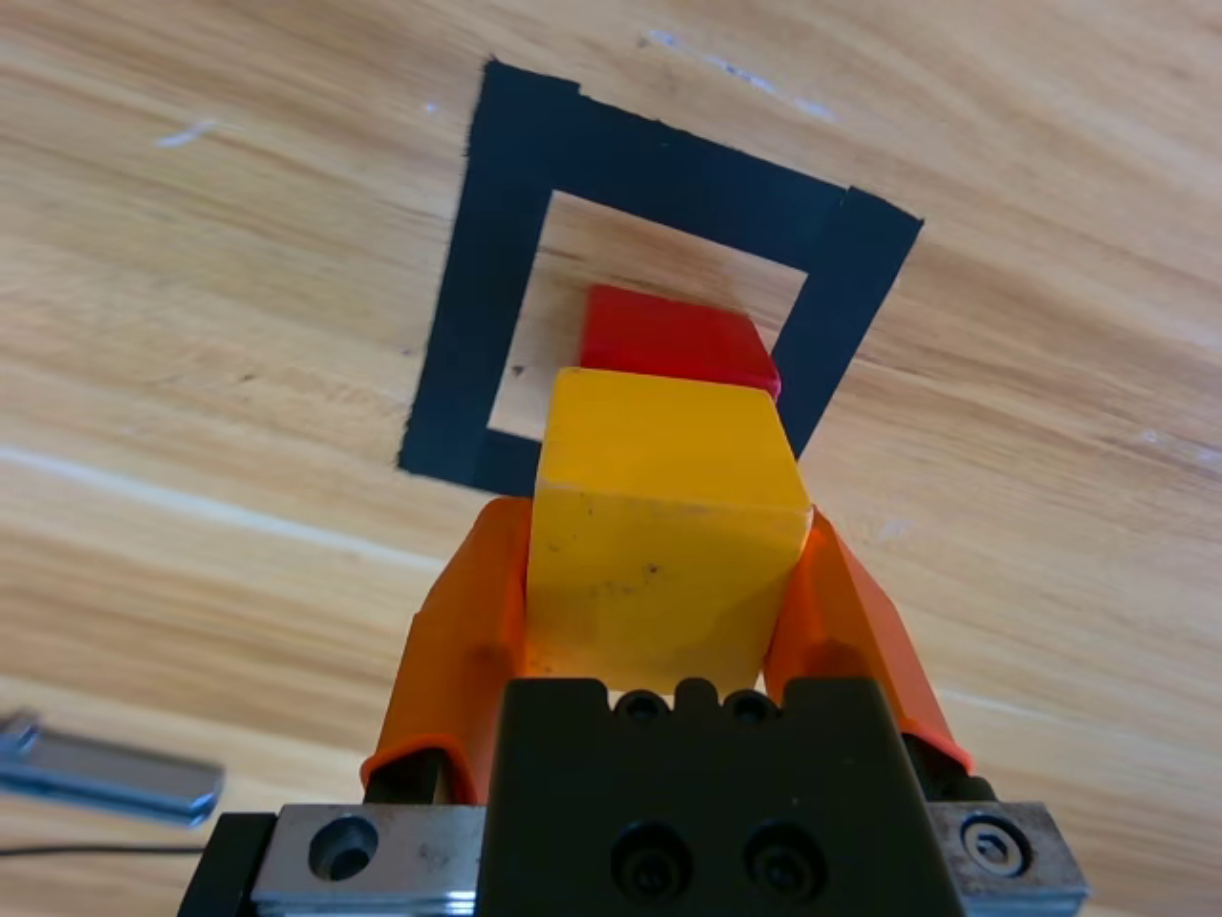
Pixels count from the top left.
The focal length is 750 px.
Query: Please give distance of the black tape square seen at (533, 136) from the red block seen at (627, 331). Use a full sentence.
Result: The straight-line distance between the black tape square seen at (533, 136) and the red block seen at (627, 331) is 1.9 inches.
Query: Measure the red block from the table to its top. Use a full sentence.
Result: The red block rises 1.5 inches from the table.
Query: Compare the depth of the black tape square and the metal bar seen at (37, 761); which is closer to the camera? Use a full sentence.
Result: In this photo, of the black tape square and the metal bar seen at (37, 761), the one closer to the camera is the black tape square.
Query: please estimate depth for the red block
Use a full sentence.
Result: Relative to the camera, the red block sits at a depth of 6.1 inches.
